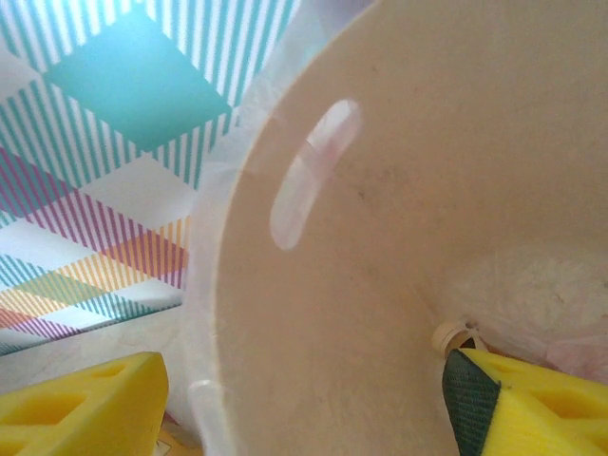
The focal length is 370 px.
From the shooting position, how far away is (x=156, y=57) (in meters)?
0.233

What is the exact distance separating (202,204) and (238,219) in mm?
17

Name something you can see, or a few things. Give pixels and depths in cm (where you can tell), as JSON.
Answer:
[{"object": "cream-white bin", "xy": [380, 190], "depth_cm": 24.4}, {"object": "pale cap", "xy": [456, 334]}]

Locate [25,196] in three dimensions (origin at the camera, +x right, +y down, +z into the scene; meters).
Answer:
(-0.251, -0.030, 0.339)

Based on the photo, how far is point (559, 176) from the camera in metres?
0.262

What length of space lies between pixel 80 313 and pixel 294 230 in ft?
1.785

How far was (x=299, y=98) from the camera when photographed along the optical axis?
0.174 metres

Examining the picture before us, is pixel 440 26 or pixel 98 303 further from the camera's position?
pixel 98 303

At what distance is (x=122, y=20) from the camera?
0.212m

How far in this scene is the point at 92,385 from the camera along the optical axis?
7.2 cm

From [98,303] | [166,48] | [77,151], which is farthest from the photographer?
[98,303]

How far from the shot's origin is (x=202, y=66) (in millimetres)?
241

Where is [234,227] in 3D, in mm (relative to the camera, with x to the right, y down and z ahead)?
(-28, -1, 161)

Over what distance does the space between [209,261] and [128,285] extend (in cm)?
42.3

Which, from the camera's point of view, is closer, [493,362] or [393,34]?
[493,362]

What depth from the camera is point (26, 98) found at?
0.251m

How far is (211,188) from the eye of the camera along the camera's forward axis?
6.29 inches

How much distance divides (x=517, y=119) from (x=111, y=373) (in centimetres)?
24.9
